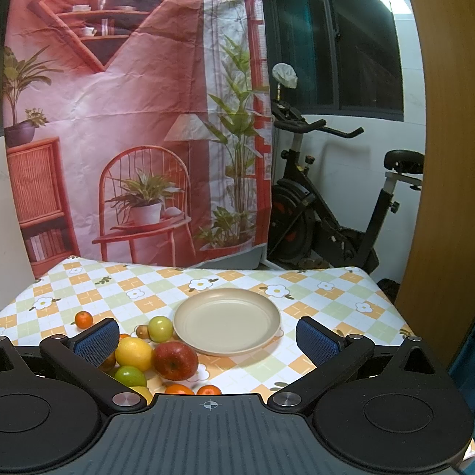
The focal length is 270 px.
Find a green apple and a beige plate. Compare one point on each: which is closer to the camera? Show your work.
Green apple: at (160, 325), depth: about 44.7 cm
Beige plate: at (220, 322), depth: about 49.9 cm
Comparison: 44.7 < 49.9
Answer: green apple
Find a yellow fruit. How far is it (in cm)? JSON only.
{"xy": [133, 352], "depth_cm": 37.7}
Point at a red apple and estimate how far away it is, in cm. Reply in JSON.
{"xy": [174, 358], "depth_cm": 36.3}
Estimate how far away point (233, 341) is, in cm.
45.4
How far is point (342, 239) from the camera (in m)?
1.110
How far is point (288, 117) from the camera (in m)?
1.304
